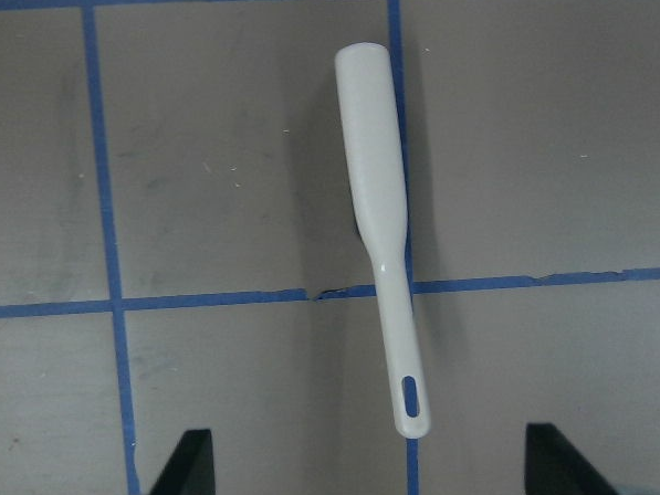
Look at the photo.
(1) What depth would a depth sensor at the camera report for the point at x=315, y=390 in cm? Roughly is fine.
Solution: approximately 43 cm
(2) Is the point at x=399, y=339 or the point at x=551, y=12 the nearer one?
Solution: the point at x=399, y=339
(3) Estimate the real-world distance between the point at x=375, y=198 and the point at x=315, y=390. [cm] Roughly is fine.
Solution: approximately 18 cm
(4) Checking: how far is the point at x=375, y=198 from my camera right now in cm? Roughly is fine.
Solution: approximately 36 cm
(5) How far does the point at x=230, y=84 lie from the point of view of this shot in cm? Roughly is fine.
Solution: approximately 40 cm
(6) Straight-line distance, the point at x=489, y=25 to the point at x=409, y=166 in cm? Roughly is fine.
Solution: approximately 13 cm
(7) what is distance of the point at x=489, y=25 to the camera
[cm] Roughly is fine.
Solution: approximately 41 cm
